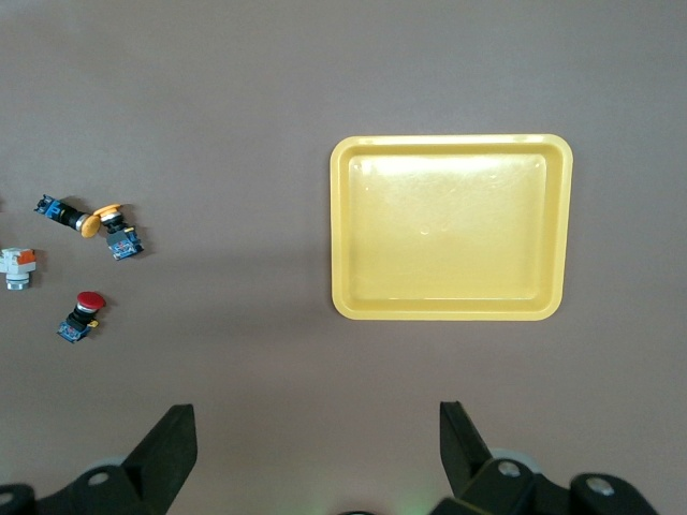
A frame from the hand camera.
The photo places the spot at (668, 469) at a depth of 65.9 cm.
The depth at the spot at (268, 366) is 66.5 cm.
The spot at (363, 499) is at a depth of 69.8 cm.
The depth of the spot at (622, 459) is 66.0 cm.
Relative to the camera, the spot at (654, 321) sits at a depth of 61.9 cm.
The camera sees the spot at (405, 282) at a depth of 63.0 cm.
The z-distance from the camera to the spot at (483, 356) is 64.3 cm.
